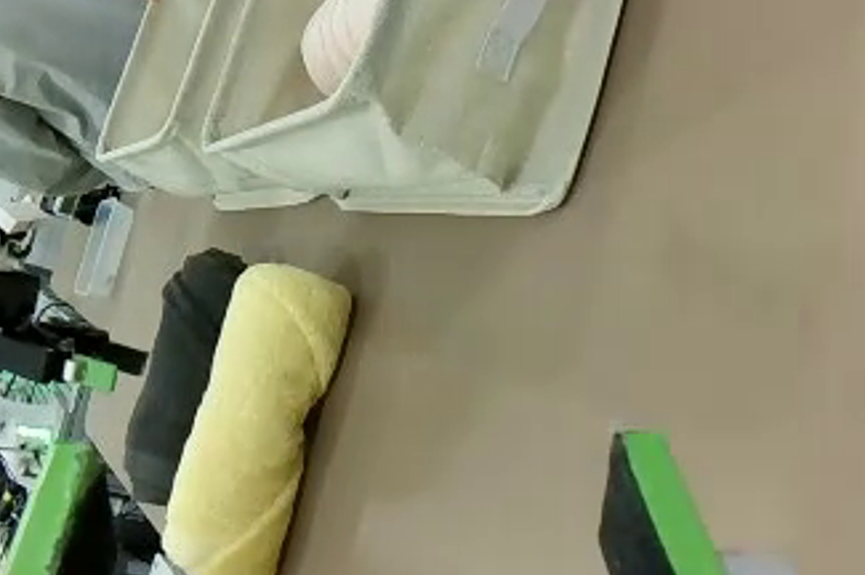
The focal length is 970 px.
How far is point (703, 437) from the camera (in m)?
0.352
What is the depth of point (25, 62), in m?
1.436
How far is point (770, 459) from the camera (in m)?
0.320
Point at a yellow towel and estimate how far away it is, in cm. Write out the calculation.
Pixel: (286, 320)
Endpoints: (199, 414), (301, 443)
Size in pixels = sqrt((301 - 199)^2 + (443 - 414)^2) = 106 px
Real size ≈ 6.9 cm
Distance = focal length * real size / size in pixels = 970 * 6.9 / 106 = 63.1 cm
